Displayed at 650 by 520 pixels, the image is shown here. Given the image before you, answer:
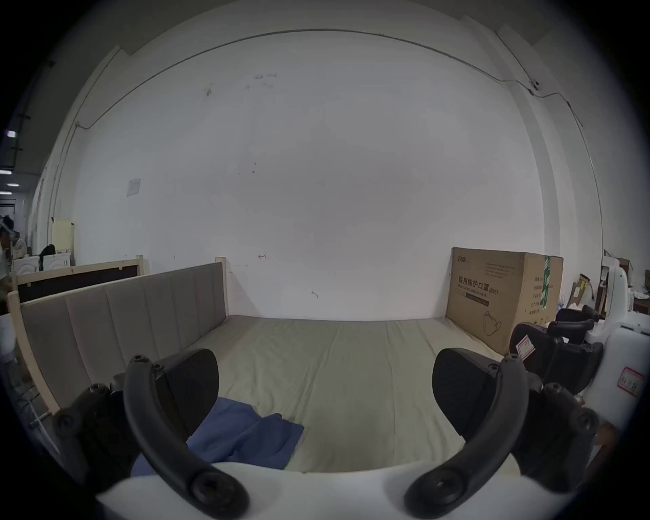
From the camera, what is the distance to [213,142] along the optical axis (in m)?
1.074

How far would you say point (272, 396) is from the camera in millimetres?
486

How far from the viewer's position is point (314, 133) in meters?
1.067

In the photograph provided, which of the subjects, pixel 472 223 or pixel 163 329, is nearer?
pixel 163 329

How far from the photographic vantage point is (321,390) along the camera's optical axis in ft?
1.758

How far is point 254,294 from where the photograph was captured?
45.76 inches

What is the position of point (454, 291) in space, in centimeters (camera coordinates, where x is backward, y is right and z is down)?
(-110.2, 86.6, 20.4)

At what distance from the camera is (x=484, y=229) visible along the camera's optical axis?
109.9 cm

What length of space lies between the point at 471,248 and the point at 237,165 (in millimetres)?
1714

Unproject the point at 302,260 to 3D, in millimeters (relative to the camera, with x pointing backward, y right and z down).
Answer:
(-1142, -135, -5)

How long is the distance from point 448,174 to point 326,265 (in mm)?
1055

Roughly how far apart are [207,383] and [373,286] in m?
1.147

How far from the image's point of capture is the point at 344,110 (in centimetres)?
104.6

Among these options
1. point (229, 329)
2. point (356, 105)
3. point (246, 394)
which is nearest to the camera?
point (246, 394)

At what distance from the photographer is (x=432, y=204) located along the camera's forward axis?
3.603ft

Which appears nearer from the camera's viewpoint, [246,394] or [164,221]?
[246,394]

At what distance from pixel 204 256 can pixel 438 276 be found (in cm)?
158.0

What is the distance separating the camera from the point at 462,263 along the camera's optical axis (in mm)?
1025

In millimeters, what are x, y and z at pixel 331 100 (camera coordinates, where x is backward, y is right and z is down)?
(-1039, 42, -1120)

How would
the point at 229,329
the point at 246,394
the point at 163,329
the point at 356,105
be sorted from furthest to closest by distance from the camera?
the point at 356,105 → the point at 229,329 → the point at 163,329 → the point at 246,394

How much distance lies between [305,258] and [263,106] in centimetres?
114.6

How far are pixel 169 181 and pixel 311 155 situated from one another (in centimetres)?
112.4

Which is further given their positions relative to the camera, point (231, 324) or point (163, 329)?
point (231, 324)
